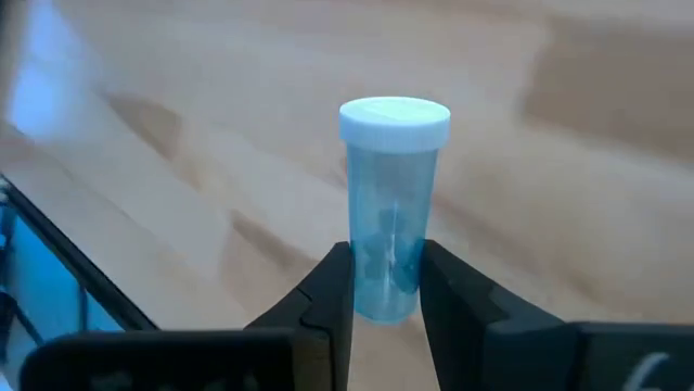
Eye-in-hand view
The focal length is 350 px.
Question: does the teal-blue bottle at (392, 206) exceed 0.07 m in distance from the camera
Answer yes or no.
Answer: yes

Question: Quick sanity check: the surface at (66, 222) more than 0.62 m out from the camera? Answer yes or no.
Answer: no

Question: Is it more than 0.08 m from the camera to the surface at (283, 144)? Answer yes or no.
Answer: yes

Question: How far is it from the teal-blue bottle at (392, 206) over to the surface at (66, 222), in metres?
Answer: 0.318

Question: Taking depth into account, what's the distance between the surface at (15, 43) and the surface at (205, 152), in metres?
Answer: 0.313

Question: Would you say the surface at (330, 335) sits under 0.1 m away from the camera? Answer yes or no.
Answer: yes

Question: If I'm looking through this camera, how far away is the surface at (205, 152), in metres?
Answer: 0.210

